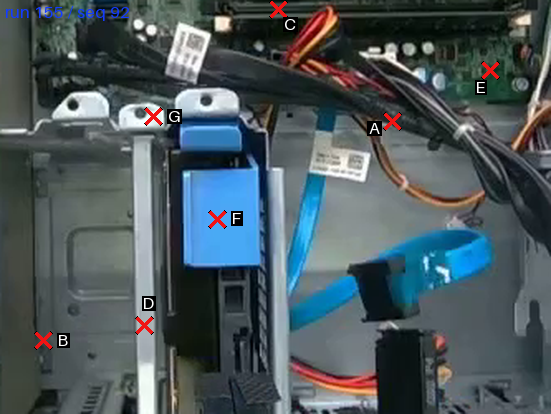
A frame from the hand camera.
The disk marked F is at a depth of 18.0 centimetres.
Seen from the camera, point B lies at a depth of 32.3 centimetres.
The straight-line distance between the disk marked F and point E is 21.1 centimetres.
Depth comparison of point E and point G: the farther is point E.
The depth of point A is 27.2 centimetres.
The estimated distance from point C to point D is 18.6 centimetres.
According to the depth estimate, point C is 31.1 centimetres from the camera.
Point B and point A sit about 19.8 centimetres from each other.
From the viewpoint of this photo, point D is 18.1 centimetres away.
